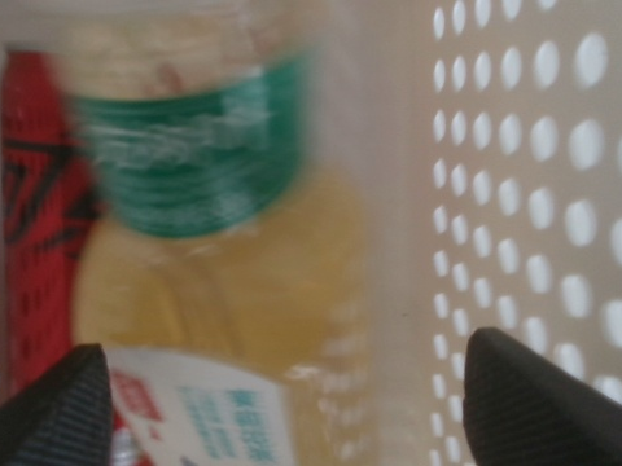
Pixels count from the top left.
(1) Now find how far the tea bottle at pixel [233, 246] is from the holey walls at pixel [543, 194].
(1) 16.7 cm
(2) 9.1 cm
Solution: 2
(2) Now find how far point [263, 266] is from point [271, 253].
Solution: 0.5 cm
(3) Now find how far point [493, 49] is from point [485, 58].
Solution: 0.5 cm
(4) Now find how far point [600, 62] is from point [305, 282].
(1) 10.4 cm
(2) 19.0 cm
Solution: 1
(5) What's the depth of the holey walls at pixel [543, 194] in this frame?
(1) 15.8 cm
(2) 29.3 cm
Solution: 1
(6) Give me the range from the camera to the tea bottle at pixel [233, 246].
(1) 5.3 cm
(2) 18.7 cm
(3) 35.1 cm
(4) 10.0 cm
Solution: 2
